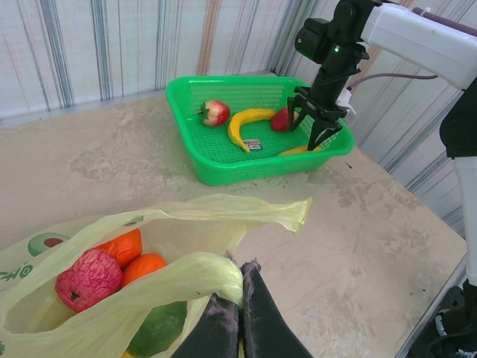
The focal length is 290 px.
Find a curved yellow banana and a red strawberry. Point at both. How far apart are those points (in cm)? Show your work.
Curved yellow banana: at (236, 125), depth ≈ 66.0 cm
Red strawberry: at (216, 112), depth ≈ 64.1 cm
Difference across the image ≈ 5.2 cm
Depth difference = 66.0 - 64.1 = 1.9 cm
Total distance = √(difference across the image² + depth difference²) = √(5.2² + 1.9²) = 5.5 cm
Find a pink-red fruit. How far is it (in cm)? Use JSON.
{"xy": [88, 276], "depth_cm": 32.9}
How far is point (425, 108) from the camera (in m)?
0.690
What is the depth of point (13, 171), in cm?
48.4
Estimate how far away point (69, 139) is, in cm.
55.8
